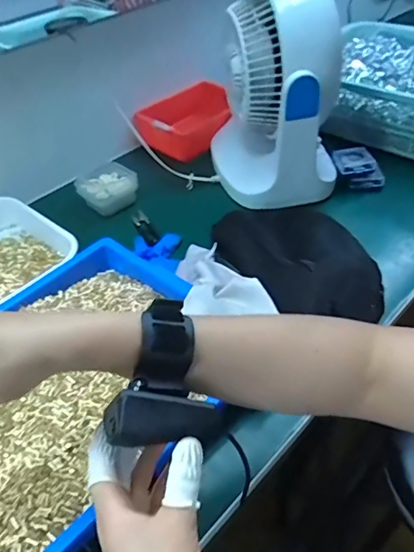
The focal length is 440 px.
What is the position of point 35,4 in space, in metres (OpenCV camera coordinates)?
(-0.590, -0.927, 1.594)

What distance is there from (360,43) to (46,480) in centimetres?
98.2

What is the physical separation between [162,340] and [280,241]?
0.338 metres

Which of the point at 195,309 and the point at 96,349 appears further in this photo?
the point at 195,309

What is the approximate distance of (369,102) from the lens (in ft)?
2.551

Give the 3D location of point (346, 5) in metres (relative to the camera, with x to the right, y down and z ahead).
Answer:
(0.424, -0.821, 1.435)

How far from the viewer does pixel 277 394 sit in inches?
12.49

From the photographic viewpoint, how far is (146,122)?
82.4 centimetres

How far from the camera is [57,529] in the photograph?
13.32 inches

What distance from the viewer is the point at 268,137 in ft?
2.319

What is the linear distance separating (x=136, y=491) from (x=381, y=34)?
101.7 cm

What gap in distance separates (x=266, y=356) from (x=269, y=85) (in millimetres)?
439

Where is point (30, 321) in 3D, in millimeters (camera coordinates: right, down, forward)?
(-106, 28, 263)

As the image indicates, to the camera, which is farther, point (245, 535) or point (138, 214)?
point (138, 214)

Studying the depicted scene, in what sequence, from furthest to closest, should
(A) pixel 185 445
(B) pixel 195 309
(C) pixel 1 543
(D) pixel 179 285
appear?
(D) pixel 179 285 > (B) pixel 195 309 > (C) pixel 1 543 > (A) pixel 185 445

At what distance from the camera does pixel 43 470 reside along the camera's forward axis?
14.68 inches

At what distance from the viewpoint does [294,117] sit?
61.6 centimetres

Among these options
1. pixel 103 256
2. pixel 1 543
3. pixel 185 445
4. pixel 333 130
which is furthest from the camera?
pixel 333 130

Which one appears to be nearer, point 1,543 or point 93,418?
point 1,543

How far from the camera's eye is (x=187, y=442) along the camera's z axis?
0.844 ft

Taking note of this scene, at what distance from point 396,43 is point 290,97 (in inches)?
20.31

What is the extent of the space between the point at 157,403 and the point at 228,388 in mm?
61

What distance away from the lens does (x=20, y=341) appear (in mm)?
252
